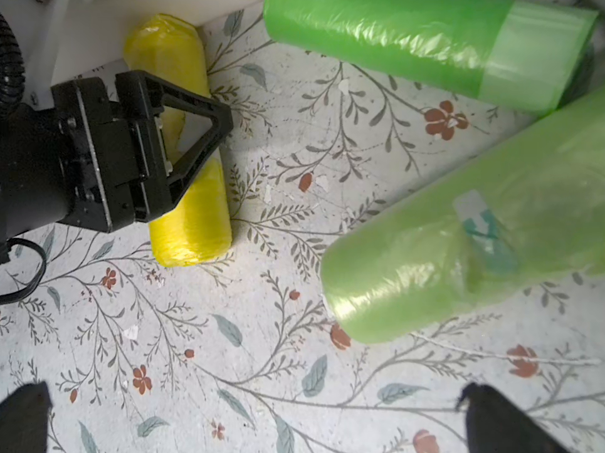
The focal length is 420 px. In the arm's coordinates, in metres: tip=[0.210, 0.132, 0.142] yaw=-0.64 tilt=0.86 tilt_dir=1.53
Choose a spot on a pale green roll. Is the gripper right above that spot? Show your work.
Pale green roll: pixel (543, 197)
Where the gripper would land: (390, 346)
Offset right in the image ≈ 0.059 m
Offset up in the image ≈ 0.051 m
Image right, in the arm's axes = (cos(yaw), sin(yaw)) = (cos(-0.64), sin(-0.64)) = (0.802, -0.597)
Image up, in the arm's axes = (-sin(yaw), cos(yaw)) = (0.597, 0.802)
Move = offset right * image right + offset up * image up = 0.059 * (0.802, -0.597) + 0.051 * (0.597, 0.802) = (0.078, 0.006) m
Goal = tip + move = (0.210, 0.132) + (0.078, 0.006) = (0.288, 0.138) m
Distance to move = sqrt(0.078^2 + 0.006^2) = 0.078 m
Lined up (within 0.02 m)? 0.078 >= 0.02, so no
